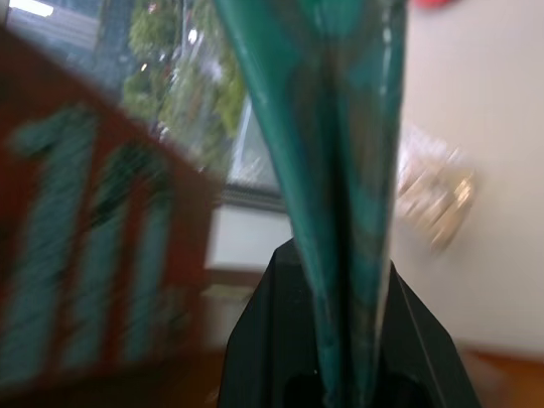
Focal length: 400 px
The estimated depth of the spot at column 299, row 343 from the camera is 60 millimeters.
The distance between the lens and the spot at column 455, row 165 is 396 millimeters.
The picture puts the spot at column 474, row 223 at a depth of 374 millimeters.
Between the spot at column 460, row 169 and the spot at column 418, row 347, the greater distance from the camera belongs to the spot at column 460, row 169.
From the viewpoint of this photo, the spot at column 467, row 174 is 384 millimeters away.
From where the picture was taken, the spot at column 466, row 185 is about 383 millimeters away.
